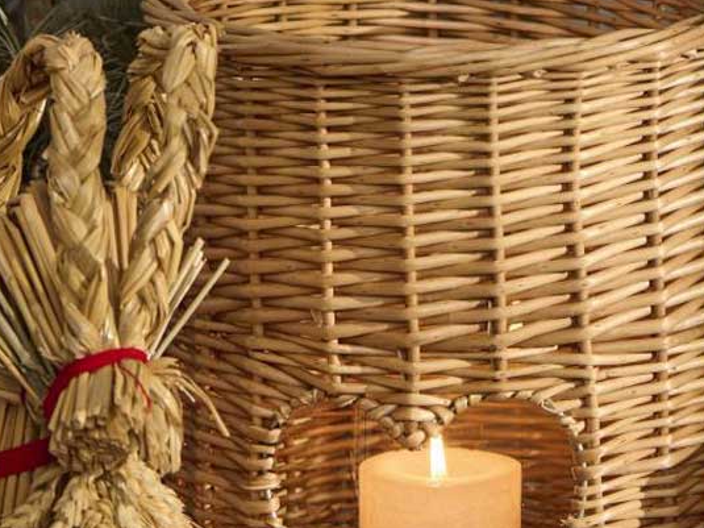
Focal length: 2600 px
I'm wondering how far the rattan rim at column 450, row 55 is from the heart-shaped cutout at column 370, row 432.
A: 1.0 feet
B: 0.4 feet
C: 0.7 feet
A
